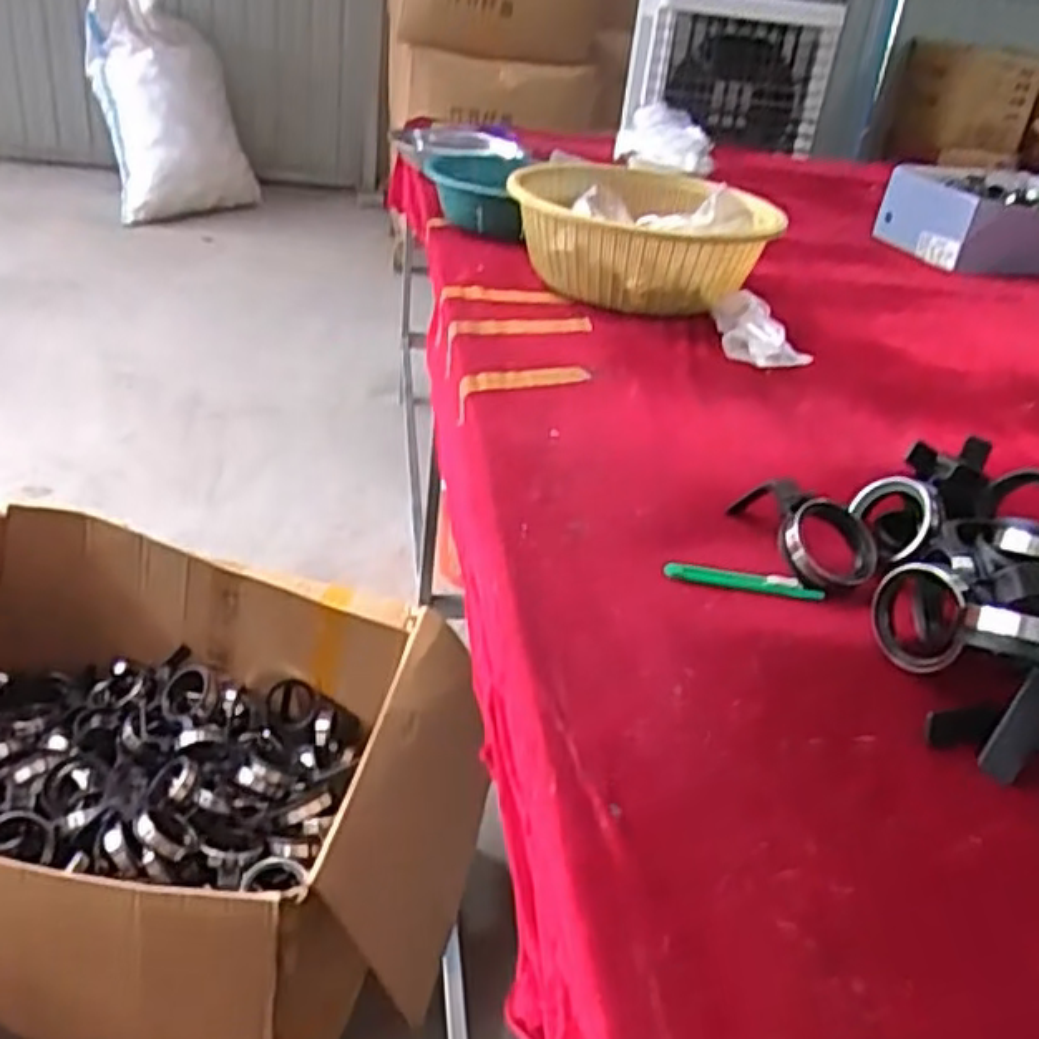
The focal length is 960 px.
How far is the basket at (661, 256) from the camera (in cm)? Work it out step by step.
Endpoints: (505, 187), (788, 225)
Real size: about 38.4 cm
Size in the image = sqrt((788 - 505)^2 + (225 - 187)^2) = 286 px
Distance = focal length * real size / size in the image = 960 * 38.4 / 286 = 128.9 cm
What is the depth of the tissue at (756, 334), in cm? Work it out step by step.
Endpoints: (737, 291), (801, 367)
Real size: about 12.0 cm
Size in the image = sqrt((801 - 737)^2 + (367 - 291)^2) = 99 px
Distance = focal length * real size / size in the image = 960 * 12.0 / 99 = 116.4 cm
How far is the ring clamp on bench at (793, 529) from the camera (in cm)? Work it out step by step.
Endpoints: (756, 486), (863, 585)
Real size: about 11.4 cm
Size in the image = sqrt((863 - 756)^2 + (585 - 486)^2) = 146 px
Distance = focal length * real size / size in the image = 960 * 11.4 / 146 = 75.0 cm
